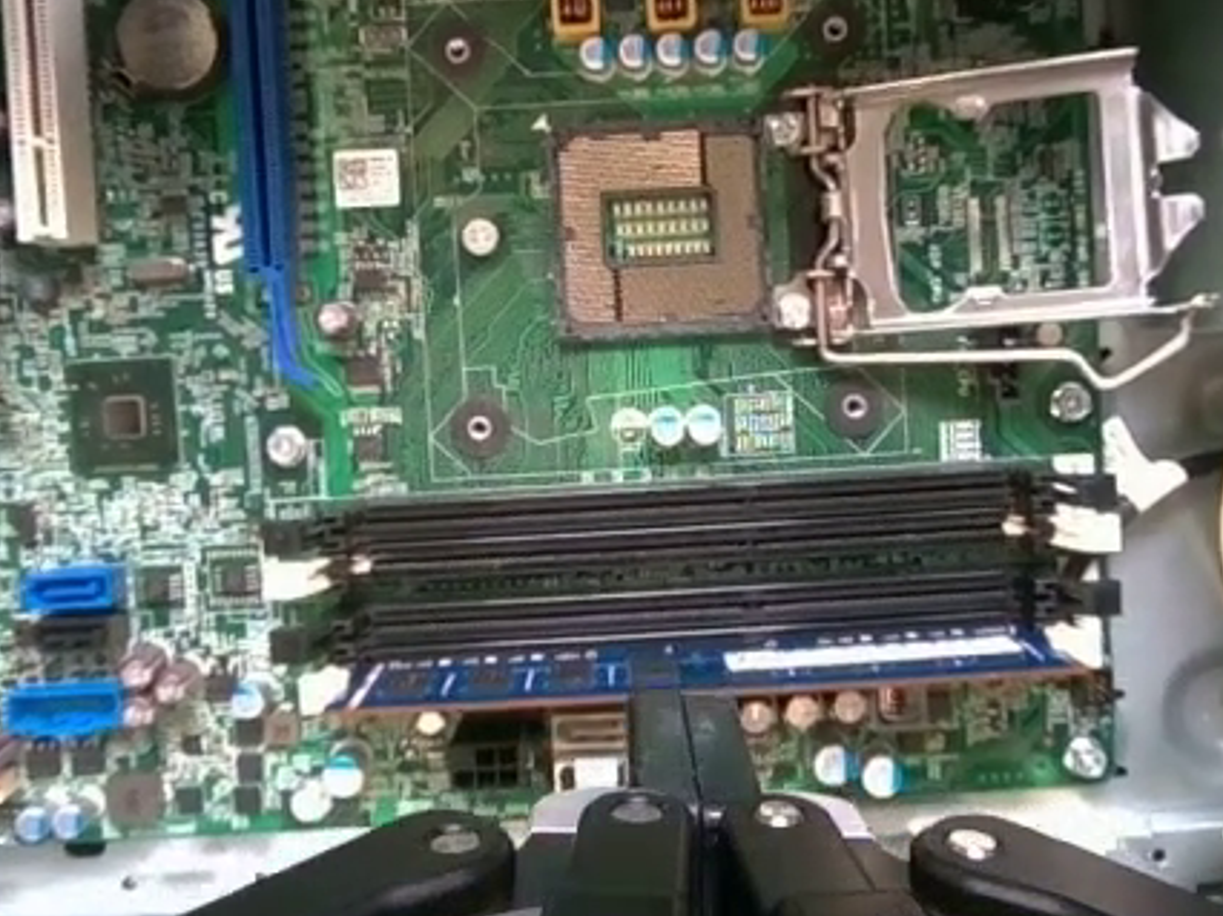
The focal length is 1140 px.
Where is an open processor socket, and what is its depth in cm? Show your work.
Position in the image: (658, 228)
Opposite edges: (655, 131), (665, 331)
Span in the image = √((665 − 655)² + (331 − 131)²) = 200 px
Real span ≈ 4.0 cm
Distance = focal length × real span ÷ span in the image = 1140 × 4.0 ÷ 200 = 22.8 cm
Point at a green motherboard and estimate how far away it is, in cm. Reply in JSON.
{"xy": [432, 282], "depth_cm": 22.8}
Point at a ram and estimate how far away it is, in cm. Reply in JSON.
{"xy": [546, 673], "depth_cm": 21.4}
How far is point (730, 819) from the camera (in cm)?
11.6
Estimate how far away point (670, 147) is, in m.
0.225
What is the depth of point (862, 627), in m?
0.223
